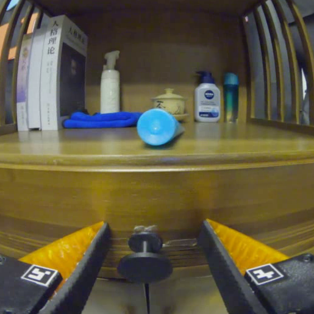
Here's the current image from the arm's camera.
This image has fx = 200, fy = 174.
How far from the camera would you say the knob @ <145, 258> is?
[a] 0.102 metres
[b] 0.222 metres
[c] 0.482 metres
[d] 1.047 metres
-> a
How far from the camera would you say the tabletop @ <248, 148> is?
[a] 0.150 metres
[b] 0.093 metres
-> a
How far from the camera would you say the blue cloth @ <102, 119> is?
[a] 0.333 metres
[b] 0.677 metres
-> a
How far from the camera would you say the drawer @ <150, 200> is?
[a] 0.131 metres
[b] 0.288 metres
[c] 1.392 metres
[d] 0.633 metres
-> a
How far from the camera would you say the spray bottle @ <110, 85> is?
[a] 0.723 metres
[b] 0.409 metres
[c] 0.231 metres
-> b
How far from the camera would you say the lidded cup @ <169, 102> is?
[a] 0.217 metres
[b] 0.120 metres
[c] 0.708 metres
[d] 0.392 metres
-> d
